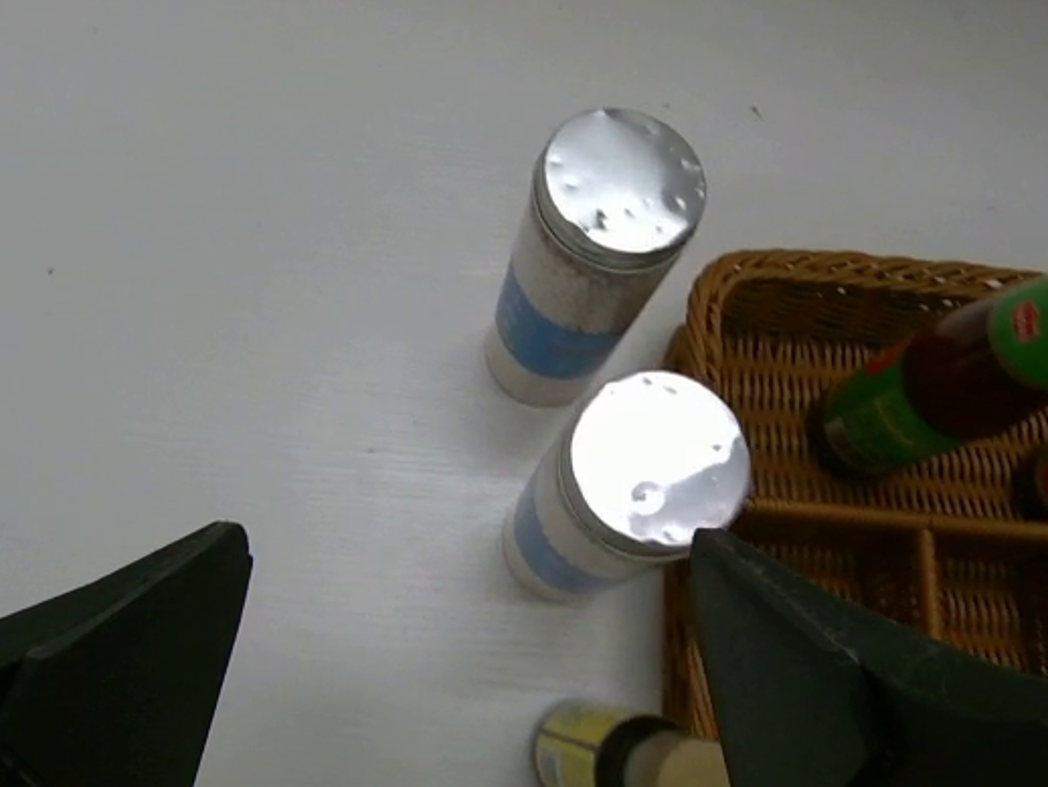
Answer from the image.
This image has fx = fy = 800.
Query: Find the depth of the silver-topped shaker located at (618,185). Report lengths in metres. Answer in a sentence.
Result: The distance from the camera to the silver-topped shaker located at (618,185) is 0.266 metres.
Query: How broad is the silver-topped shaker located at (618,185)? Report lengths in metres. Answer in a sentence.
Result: The breadth of the silver-topped shaker located at (618,185) is about 0.053 metres.
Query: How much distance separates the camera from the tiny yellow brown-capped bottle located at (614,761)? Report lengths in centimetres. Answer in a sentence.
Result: The tiny yellow brown-capped bottle located at (614,761) lies at roughly 25.1 centimetres from the camera.
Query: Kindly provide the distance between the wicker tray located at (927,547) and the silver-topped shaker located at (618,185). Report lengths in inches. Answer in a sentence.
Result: Going straight from the wicker tray located at (927,547) to the silver-topped shaker located at (618,185) covers 8.2 inches.
